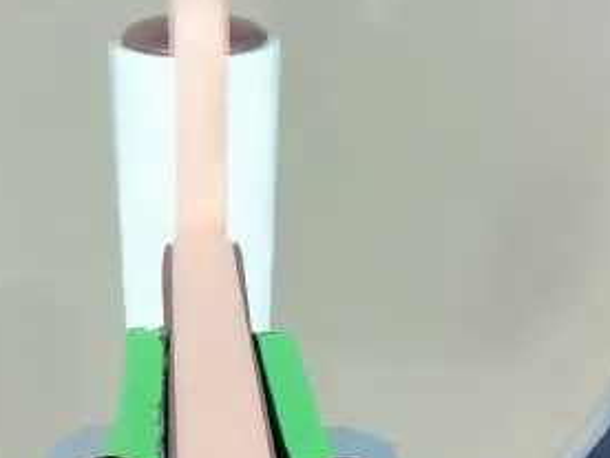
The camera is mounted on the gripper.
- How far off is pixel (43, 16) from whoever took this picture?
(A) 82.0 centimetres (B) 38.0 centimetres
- (B)
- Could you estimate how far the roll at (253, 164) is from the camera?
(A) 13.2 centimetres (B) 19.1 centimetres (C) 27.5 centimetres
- (B)
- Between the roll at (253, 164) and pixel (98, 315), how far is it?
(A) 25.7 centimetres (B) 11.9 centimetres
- (A)
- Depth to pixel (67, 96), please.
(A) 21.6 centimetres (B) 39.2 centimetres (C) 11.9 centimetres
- (B)
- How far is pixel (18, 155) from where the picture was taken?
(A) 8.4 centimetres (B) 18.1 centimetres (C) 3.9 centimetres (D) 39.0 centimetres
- (D)
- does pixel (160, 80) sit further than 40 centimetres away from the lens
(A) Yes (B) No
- (B)
